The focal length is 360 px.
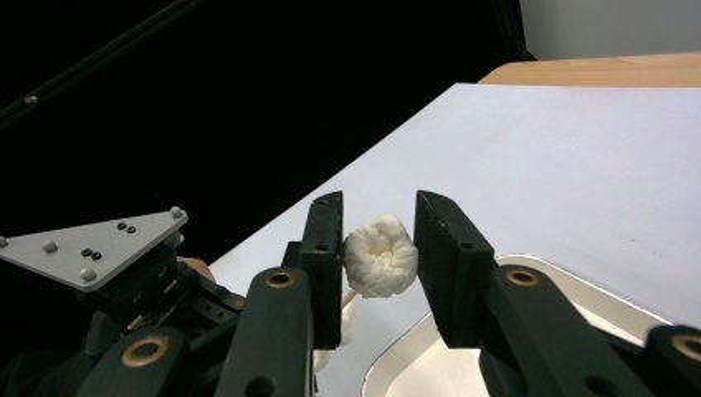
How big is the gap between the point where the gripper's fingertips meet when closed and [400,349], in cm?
16.1

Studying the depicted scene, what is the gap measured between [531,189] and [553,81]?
0.758 ft

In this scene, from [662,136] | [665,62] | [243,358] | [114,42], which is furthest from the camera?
[114,42]

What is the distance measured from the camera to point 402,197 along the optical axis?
0.410m

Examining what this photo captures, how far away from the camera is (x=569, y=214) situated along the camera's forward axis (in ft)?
0.896

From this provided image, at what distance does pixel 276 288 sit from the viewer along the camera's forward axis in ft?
0.217

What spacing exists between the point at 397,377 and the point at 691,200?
0.223m

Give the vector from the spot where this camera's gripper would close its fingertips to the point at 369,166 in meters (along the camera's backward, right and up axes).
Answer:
(-0.407, 0.020, 0.052)

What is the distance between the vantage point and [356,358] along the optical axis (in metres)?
0.269

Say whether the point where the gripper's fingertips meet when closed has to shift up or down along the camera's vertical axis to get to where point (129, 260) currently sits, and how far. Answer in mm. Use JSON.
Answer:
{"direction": "down", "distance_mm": 21}

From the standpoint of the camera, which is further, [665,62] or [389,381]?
[665,62]

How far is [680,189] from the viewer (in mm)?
241

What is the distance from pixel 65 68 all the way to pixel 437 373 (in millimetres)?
1111

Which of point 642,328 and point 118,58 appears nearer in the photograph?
point 642,328

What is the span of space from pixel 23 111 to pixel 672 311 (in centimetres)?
123.1

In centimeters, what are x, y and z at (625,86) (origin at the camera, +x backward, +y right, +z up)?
(-37.6, 29.1, 11.7)

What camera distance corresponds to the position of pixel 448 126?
19.28 inches

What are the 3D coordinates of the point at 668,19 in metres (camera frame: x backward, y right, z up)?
(-0.772, 0.687, 0.386)

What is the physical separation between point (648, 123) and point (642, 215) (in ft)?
0.372

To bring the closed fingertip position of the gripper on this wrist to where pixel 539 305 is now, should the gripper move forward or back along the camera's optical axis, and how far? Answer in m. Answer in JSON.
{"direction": "back", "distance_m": 0.051}

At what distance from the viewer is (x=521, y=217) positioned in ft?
0.967

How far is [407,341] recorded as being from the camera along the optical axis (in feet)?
0.792

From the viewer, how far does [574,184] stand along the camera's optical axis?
293 millimetres

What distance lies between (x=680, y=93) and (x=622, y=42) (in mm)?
743

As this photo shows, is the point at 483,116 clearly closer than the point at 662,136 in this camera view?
No

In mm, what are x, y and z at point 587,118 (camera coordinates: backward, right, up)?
(-350, 233, 78)

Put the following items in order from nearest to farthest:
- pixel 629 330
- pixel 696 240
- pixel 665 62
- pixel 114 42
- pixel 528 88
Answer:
pixel 629 330
pixel 696 240
pixel 665 62
pixel 528 88
pixel 114 42
